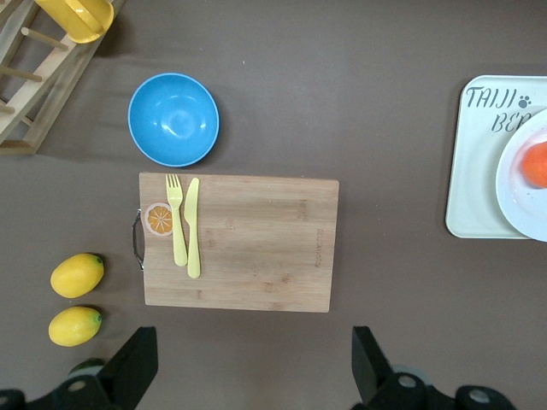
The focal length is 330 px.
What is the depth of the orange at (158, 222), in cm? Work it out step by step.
Actual size ≈ 5.5 cm
Opposite edges: (158, 202), (158, 235)
Apparent size = 235 - 202 = 33 px
Distance = focal length * actual size / apparent size = 330 * 5.5 / 33 = 55.0 cm
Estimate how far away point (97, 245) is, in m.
0.579
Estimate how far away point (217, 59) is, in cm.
51.8
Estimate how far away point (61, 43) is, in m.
0.453
